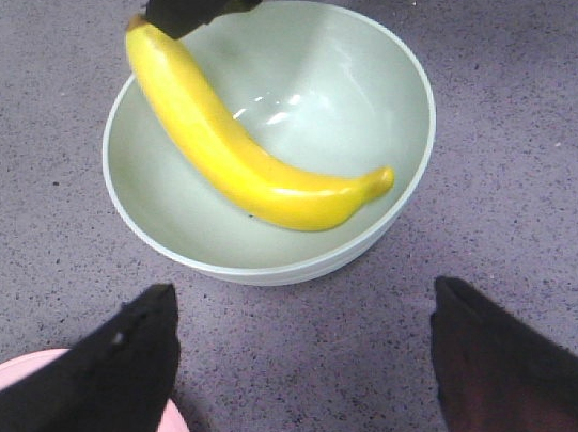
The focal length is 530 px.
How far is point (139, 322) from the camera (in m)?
0.091
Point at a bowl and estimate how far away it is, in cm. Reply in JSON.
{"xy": [323, 85], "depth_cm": 38.8}
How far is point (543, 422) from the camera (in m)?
0.069
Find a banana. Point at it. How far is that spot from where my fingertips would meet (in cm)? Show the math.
Where the fingertips would meet: at (299, 342), depth ≈ 11.6 cm
Banana: at (292, 197), depth ≈ 31.8 cm
Forward = object depth - fingertip depth = 31.8 - 11.6 = 20.2 cm
Right of the fingertips ≈ -0.5 cm
Down from the fingertips ≈ -3.0 cm
Distance = sqrt(forward^2 + right^2 + down^2) = sqrt(20.2^2 + (-0.5)^2 + (-3.0)^2) = 20.4 cm
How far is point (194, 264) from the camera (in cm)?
27.0
